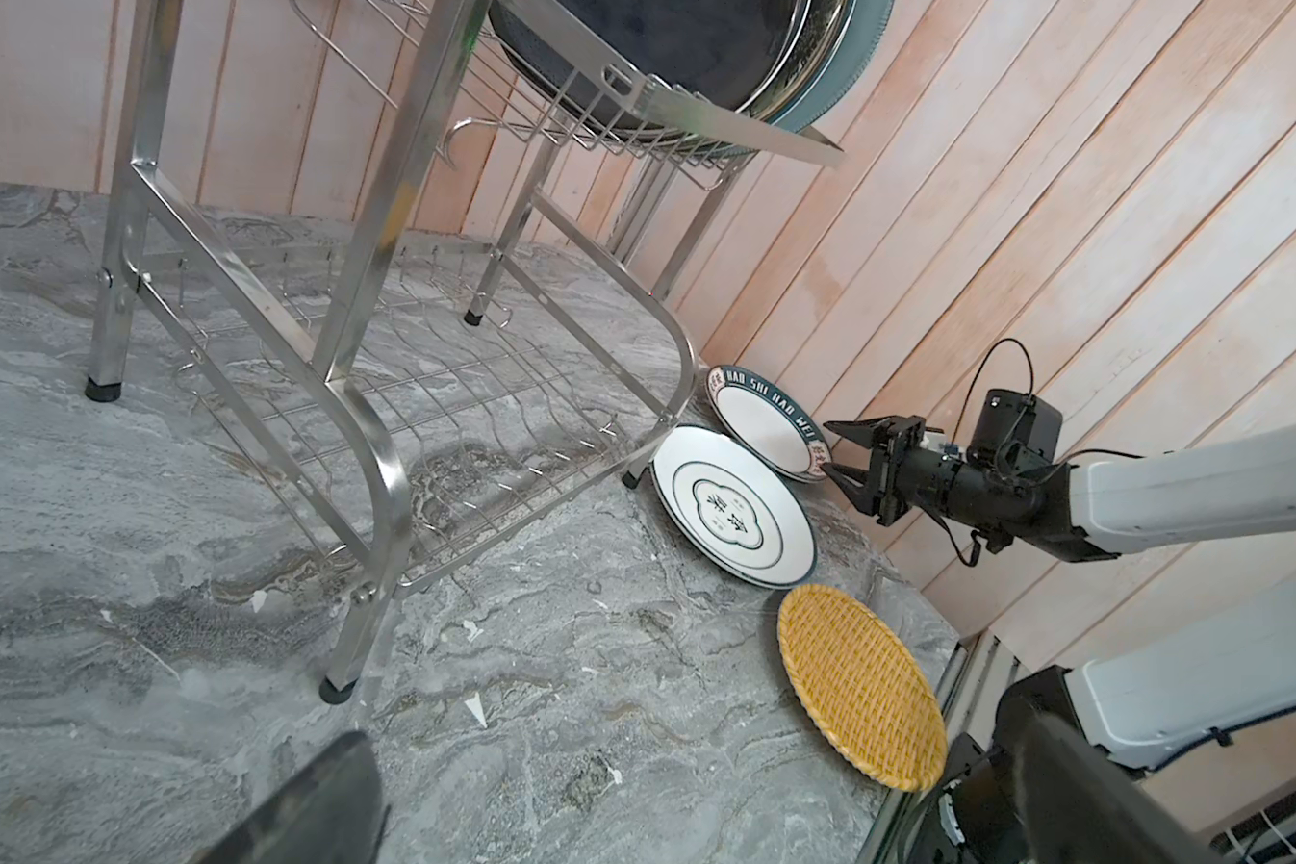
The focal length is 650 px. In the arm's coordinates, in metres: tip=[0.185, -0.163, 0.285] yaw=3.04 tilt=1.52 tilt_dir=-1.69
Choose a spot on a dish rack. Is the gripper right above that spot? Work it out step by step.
Dish rack: at (243, 274)
Spot straight below the gripper: below the picture
Error right in the picture ≈ -0.177 m
Error up in the picture ≈ 0.238 m
Picture right, in the arm's axes = (cos(yaw), sin(yaw)) = (cos(3.04), sin(3.04)) = (-0.995, 0.101)
Picture up, in the arm's axes = (-sin(yaw), cos(yaw)) = (-0.101, -0.995)
Move = error right × picture right + error up × picture up = -0.177 × (-0.995, 0.101) + 0.238 × (-0.101, -0.995) = (0.152, -0.255) m
Goal = tip + move = (0.185, -0.163) + (0.152, -0.255) = (0.337, -0.418) m
Distance to move = √(0.152² + (-0.255)²) = 0.297 m
Lined up (within 0.02 m)? 0.297 ≥ 0.02, so no
